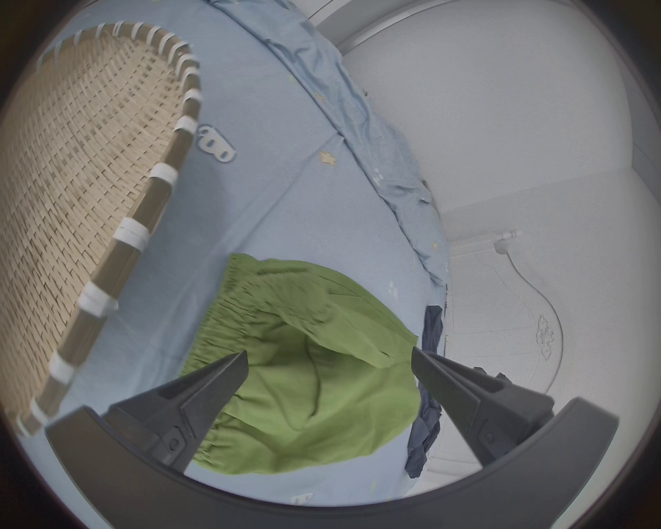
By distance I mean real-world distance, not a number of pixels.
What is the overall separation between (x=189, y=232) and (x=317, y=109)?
0.36 meters

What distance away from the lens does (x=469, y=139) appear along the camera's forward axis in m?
0.92

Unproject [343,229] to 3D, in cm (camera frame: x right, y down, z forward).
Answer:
(2.1, -5.7, 28.4)

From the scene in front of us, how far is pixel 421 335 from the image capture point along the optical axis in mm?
510

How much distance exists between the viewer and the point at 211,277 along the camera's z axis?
129 mm

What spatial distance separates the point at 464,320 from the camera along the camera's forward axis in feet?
2.77

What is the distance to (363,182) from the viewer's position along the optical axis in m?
0.38

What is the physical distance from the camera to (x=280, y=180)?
20.1 cm

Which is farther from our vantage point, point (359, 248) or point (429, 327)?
point (429, 327)

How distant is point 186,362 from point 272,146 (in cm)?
24.9

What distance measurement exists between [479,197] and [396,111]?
1021 mm

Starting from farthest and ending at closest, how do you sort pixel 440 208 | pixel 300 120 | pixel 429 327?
pixel 440 208 → pixel 429 327 → pixel 300 120

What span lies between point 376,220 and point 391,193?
12.4cm

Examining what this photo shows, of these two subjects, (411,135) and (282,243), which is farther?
(411,135)

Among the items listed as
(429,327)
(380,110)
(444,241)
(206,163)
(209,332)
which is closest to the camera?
(209,332)

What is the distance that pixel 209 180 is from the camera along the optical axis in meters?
0.14

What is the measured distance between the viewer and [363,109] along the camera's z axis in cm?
34.1

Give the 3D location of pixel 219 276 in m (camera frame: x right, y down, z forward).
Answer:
(-0.093, 0.009, 0.135)

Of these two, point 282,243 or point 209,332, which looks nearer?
point 209,332

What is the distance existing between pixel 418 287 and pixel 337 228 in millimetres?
422

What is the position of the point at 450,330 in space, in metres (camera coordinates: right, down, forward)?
(0.687, 0.374, 0.866)

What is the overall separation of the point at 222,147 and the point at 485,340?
1.19 meters

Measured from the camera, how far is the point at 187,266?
115mm
